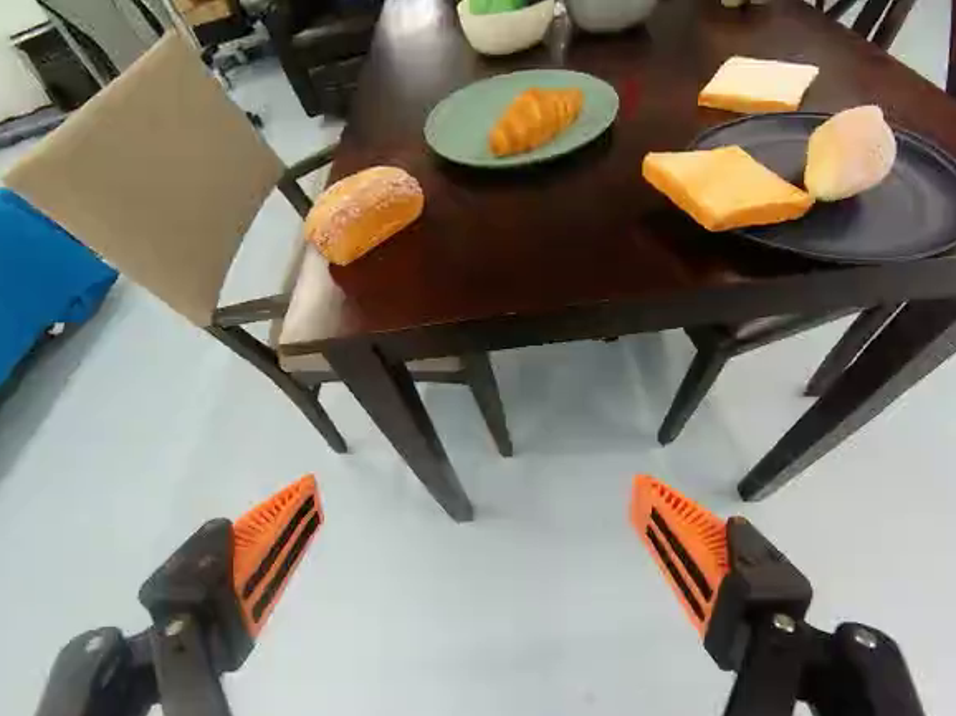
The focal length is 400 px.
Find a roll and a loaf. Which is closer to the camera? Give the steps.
Roll: at (849, 152), depth: about 32.3 cm
Loaf: at (364, 212), depth: about 40.4 cm
Depths: 32.3 < 40.4
Closer: roll
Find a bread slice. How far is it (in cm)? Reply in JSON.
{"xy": [725, 187], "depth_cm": 35.0}
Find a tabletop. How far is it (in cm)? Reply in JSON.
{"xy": [508, 245], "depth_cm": 40.7}
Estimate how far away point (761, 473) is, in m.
0.836
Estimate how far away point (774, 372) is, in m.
1.059
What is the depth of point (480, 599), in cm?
90.2
